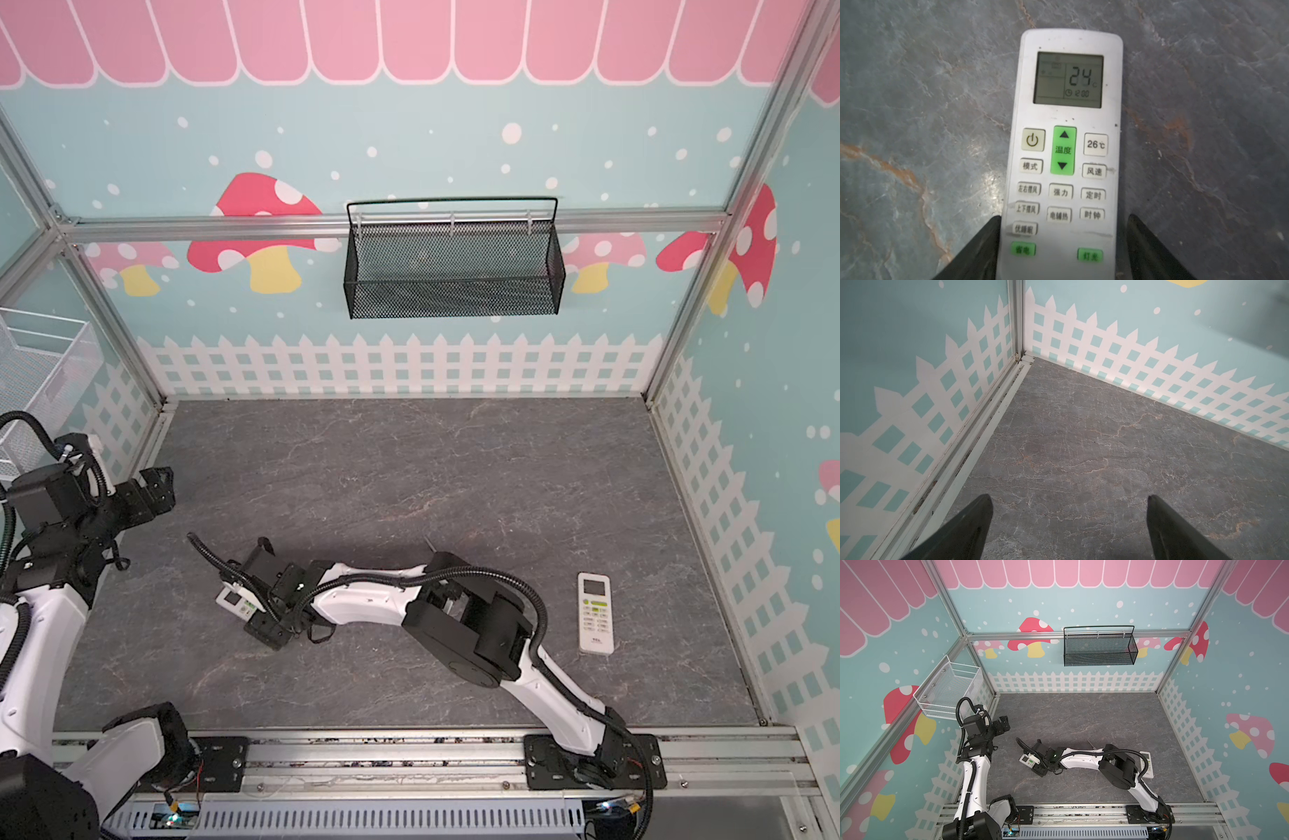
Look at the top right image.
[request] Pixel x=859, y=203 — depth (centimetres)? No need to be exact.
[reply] 11 centimetres
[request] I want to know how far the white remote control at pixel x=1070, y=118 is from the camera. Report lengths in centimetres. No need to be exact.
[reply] 9 centimetres
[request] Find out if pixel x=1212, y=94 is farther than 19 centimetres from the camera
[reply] no
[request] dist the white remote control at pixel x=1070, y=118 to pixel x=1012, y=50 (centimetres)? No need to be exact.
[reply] 6 centimetres
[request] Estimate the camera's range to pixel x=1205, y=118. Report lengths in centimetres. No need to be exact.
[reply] 10 centimetres
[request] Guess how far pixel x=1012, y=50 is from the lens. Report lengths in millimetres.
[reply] 108 millimetres
